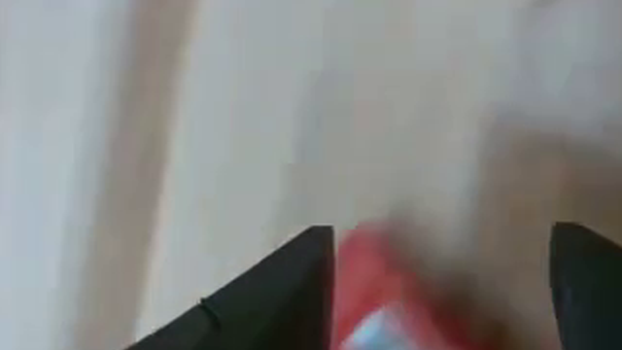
1. What is the distance between the camera and the surface at (238, 298)? I need it in inches. Answer in a sentence.
It's about 3.1 inches away.
2. Need depth of the surface at (494, 296) from the camera. I need it in inches. Tell me briefly.
Approximately 5.4 inches.
3. From this vantage point, how far off is the surface at (14, 292)? I need it in inches. Answer in a sentence.
I'd estimate 9.9 inches.
